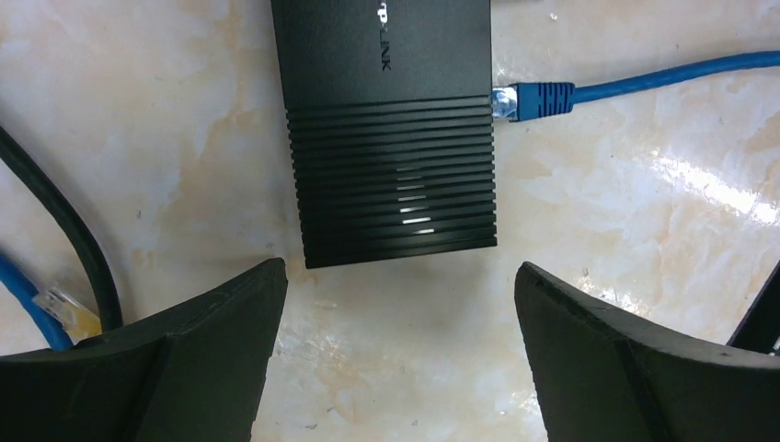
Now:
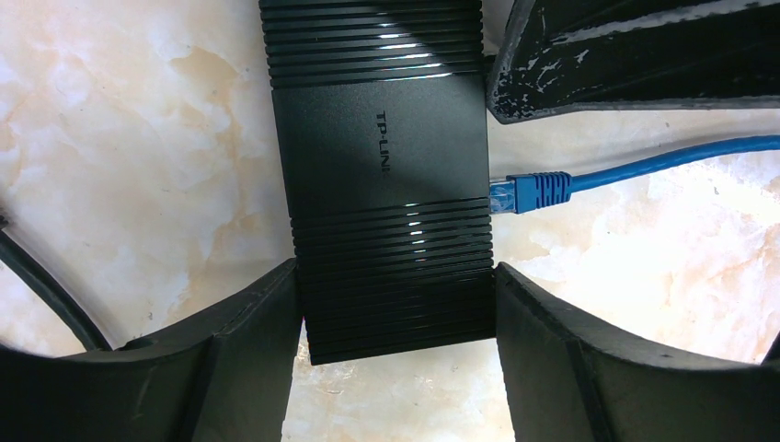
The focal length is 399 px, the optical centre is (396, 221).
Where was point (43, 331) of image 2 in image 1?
[24, 223]
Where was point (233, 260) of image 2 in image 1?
[227, 159]
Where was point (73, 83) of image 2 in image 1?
out of view
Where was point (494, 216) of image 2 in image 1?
[496, 126]
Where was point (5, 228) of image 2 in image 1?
out of view
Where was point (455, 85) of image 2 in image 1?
out of view
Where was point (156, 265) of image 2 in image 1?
[147, 160]
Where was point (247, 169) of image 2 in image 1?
[246, 62]
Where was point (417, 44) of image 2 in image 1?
out of view
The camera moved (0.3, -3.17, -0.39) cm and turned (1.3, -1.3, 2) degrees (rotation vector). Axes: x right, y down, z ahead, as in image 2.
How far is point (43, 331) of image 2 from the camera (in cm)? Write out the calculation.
In image 1: (24, 223)
Lens distortion: small
Without the rotation = (24, 223) rotated by (-1.3, 1.3, -2) degrees = (41, 244)
Parallax in y = 244 − 331 = -87 px
Pixels from centre = 244 − 221 = 23 px
Depth = (focal length × move down − pixels from centre × move ahead) ÷ parallax = (399 × (-3.17) − 23 × (-0.39)) ÷ (-87) = (-1264.83 − (-8.97)) ÷ (-87) = -1255.86 ÷ (-87) = 14.4 cm
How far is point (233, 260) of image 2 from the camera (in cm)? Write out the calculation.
In image 1: (227, 159)
Lens distortion: small
Without the rotation = (227, 159) rotated by (-1.3, 1.3, -2) degrees = (236, 174)
Parallax in y = 174 − 260 = -86 px
Pixels from centre = 174 − 221 = -47 px
Depth = (focal length × move down − pixels from centre × move ahead) ÷ parallax = (399 × (-3.17) − (-47) × (-0.39)) ÷ (-86) = (-1264.83 − 18.33) ÷ (-86) = -1283.16 ÷ (-86) = 14.9 cm
